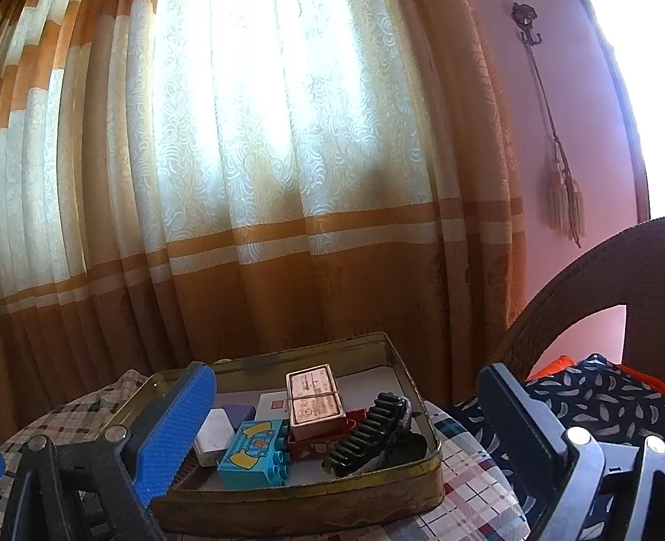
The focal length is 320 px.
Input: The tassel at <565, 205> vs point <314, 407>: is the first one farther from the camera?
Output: yes
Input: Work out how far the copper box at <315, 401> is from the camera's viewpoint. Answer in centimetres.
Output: 24.3 centimetres
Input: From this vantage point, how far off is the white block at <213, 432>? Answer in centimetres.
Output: 22.9 centimetres
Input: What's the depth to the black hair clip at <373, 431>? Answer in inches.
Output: 7.4 inches
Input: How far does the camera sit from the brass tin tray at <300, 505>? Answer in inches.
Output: 5.9 inches
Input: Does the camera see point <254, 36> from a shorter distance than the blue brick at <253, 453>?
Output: no
